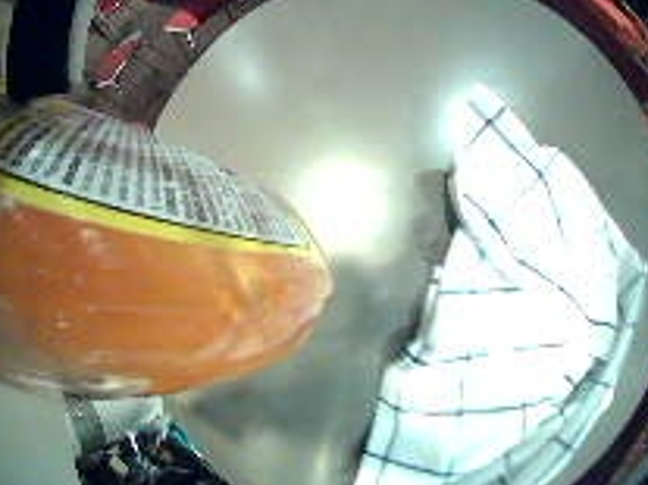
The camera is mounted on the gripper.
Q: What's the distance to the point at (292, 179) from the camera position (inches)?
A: 8.7
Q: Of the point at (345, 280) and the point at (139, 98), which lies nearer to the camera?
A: point at (345, 280)
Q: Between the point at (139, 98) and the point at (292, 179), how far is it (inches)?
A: 76.1
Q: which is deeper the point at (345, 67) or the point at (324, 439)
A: point at (345, 67)
